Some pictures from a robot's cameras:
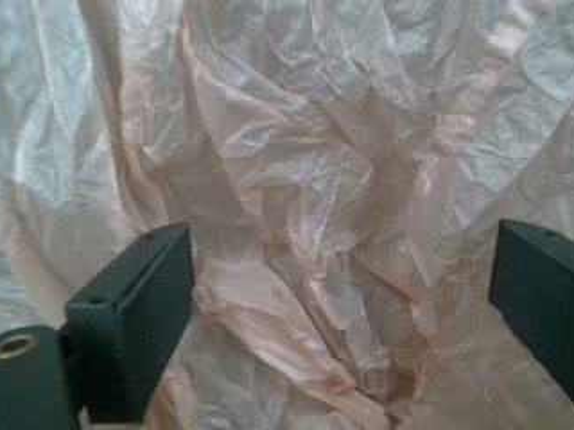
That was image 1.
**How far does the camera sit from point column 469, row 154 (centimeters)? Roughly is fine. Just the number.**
16

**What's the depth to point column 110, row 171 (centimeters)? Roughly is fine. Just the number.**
17

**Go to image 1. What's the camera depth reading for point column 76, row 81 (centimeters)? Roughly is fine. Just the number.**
17

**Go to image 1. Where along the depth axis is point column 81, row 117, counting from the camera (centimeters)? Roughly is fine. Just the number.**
17

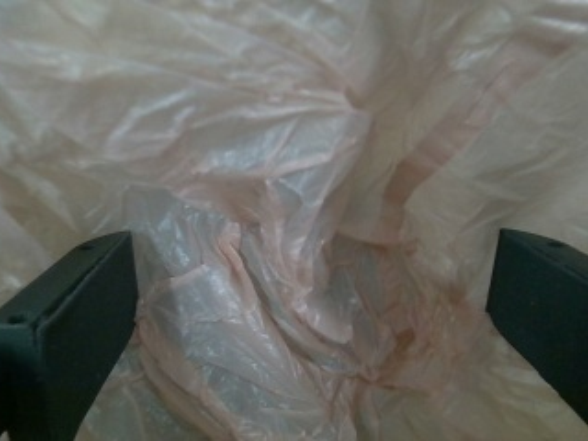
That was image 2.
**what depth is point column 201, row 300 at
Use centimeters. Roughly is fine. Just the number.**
12

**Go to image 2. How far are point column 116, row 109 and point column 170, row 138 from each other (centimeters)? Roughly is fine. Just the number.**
2

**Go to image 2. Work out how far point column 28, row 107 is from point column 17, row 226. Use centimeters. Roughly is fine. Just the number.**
4

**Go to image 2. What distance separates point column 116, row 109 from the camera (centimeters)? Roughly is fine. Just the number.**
12

